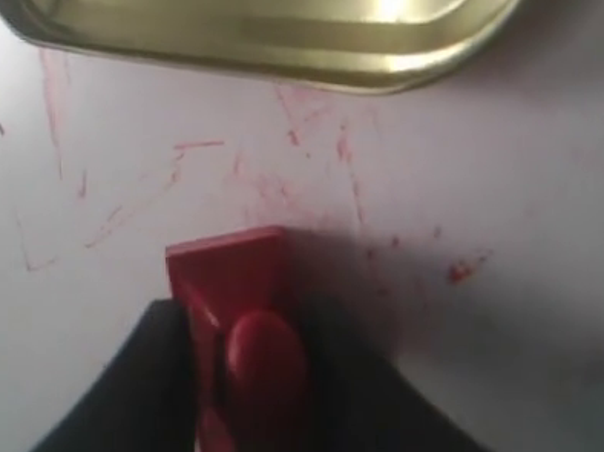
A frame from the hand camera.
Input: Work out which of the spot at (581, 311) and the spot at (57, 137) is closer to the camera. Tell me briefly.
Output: That's the spot at (581, 311).
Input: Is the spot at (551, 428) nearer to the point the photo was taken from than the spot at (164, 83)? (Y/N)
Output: Y.
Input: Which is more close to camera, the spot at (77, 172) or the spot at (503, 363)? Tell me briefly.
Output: It's the spot at (503, 363).
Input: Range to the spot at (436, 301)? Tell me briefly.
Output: It's roughly 136 mm from the lens.
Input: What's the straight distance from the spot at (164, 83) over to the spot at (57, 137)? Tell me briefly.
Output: I'd say 42 mm.
